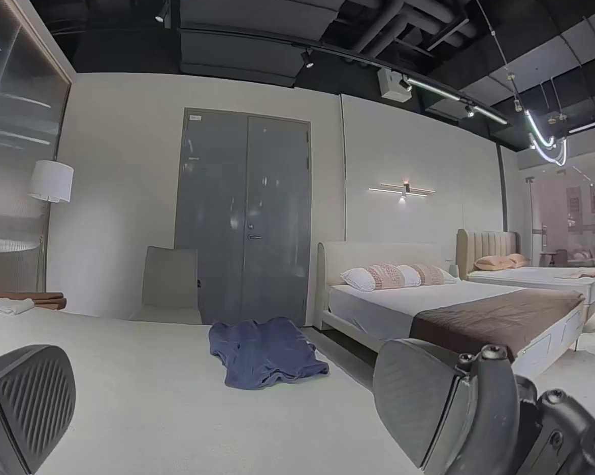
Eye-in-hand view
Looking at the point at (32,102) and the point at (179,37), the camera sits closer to the point at (32,102).
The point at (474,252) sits 4.03 m from the camera.
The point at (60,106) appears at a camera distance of 2.11 m.
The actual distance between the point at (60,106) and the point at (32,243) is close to 1.54 m.
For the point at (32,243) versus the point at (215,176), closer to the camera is the point at (32,243).
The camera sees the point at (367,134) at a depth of 3.50 m.
